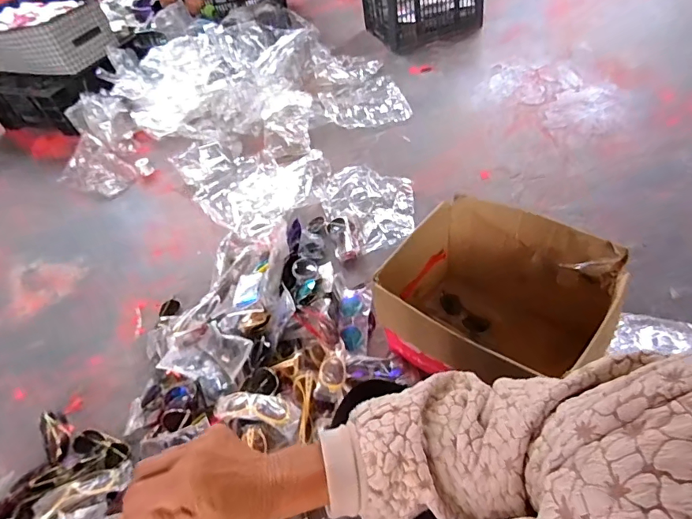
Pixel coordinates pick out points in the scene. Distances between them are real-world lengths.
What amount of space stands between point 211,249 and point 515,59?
1.469 m

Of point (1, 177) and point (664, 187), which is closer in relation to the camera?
point (664, 187)

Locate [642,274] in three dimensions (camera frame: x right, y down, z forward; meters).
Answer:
(0.746, 0.037, 1.066)

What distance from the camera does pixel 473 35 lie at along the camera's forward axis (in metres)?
2.146

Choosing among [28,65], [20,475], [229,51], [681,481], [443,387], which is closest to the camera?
[681,481]

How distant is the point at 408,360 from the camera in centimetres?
98.2

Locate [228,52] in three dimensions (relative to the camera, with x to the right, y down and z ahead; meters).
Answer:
(-0.433, -0.774, 1.728)

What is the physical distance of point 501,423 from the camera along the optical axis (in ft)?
1.013

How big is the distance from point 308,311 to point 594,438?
2.872 ft

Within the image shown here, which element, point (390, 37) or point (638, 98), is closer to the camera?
point (638, 98)

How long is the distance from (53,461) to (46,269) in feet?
2.073

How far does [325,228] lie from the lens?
130.1 centimetres

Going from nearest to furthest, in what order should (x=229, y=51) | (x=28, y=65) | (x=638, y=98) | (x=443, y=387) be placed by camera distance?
(x=443, y=387)
(x=638, y=98)
(x=229, y=51)
(x=28, y=65)

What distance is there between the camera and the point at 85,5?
1945 millimetres

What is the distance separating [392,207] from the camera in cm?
132.6

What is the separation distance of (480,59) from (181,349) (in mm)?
1782

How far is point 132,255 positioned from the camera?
4.632 ft

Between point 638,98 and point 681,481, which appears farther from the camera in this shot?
point 638,98

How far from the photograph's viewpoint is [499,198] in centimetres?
132.3

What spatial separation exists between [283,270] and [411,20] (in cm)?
140.1

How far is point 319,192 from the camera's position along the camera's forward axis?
4.702ft

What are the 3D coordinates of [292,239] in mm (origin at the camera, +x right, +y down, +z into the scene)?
(-146, -56, 1277)

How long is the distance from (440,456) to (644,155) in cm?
129.9
